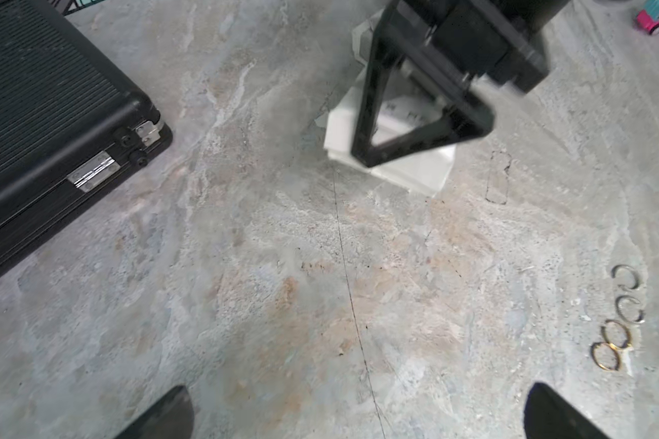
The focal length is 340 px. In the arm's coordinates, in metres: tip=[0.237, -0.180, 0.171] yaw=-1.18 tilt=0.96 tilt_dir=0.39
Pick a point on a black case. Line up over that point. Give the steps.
Black case: at (18, 126)
Spot straight below the gripper: (362, 394)
Gap right in the picture: about -0.270 m
Gap up in the picture: about 0.178 m
Picture right, in the arm's axes = (cos(yaw), sin(yaw)) = (cos(-1.18), sin(-1.18)) = (0.381, -0.925)
Picture up, in the arm's axes = (-sin(yaw), cos(yaw)) = (0.925, 0.381)
Move = gap right * picture right + gap up * picture up = -0.270 * (0.381, -0.925) + 0.178 * (0.925, 0.381) = (0.062, 0.318) m
Goal = tip + move = (0.237, -0.180) + (0.062, 0.318) = (0.299, 0.138) m
Distance to move = sqrt(0.062^2 + 0.318^2) = 0.324 m
Already lined up (within 0.02 m)? 0.324 >= 0.02, so no
